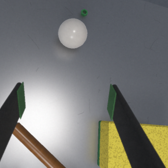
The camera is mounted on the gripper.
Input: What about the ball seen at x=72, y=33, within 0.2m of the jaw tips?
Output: Yes
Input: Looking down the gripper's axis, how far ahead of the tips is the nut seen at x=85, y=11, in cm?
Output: That'd be 16.4cm.
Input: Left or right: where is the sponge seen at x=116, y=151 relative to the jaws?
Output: Should be right.
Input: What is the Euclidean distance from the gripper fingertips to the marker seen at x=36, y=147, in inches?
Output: Around 3.8in to the marker seen at x=36, y=147.
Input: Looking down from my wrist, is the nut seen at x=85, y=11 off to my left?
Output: No
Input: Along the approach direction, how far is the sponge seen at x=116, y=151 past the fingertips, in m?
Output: 0.024m or so.
